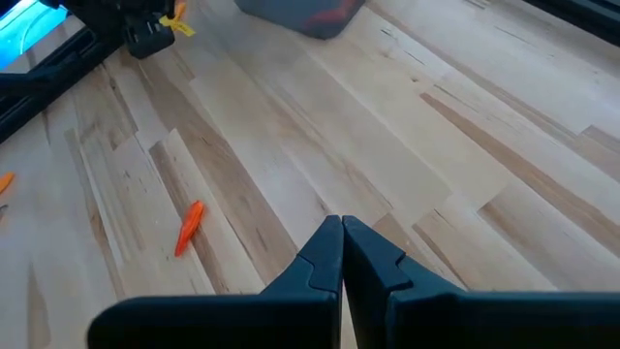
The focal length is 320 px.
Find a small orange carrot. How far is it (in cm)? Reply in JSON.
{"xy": [197, 208], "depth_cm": 32.7}
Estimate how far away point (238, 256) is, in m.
0.298
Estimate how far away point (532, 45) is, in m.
0.286
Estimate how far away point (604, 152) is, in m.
0.238
